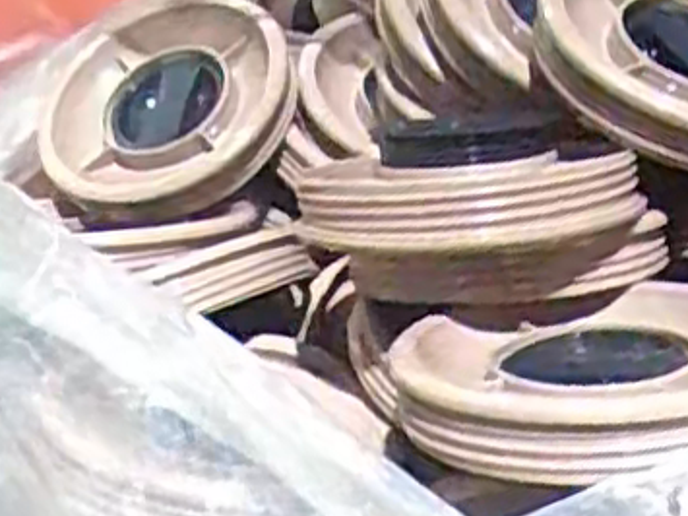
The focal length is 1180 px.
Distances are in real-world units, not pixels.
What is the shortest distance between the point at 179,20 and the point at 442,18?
16.7 cm

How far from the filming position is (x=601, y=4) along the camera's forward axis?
0.438m

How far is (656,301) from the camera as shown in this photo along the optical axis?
1.318 ft

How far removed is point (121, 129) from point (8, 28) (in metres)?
0.071

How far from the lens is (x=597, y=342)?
1.270 feet

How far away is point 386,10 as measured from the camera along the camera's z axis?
1.667 ft

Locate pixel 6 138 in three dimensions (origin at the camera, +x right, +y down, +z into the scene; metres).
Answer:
(-0.151, -0.054, 0.543)

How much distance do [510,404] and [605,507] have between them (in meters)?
0.038

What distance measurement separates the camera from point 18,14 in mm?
574

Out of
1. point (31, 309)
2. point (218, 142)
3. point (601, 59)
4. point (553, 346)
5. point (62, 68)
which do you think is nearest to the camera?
point (31, 309)

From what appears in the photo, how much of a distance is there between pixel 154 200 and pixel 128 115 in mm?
82

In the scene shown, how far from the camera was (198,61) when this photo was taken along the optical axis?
567 mm

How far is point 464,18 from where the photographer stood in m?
0.485

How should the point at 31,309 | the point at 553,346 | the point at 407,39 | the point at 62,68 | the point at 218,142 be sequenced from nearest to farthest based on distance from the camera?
the point at 31,309 < the point at 553,346 < the point at 407,39 < the point at 218,142 < the point at 62,68

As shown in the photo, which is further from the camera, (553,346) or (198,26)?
(198,26)

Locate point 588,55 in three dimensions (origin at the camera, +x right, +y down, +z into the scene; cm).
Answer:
(9.1, -7.6, 43.3)

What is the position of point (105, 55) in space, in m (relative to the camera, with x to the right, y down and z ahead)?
(-0.118, -0.100, 0.591)

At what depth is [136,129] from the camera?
58.8cm

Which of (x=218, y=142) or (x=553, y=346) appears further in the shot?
(x=218, y=142)

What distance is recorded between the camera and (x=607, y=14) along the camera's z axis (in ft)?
1.444

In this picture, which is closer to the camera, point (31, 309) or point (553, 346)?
point (31, 309)

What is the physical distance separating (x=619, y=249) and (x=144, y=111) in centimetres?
26.8

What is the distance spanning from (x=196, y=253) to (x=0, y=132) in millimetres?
127
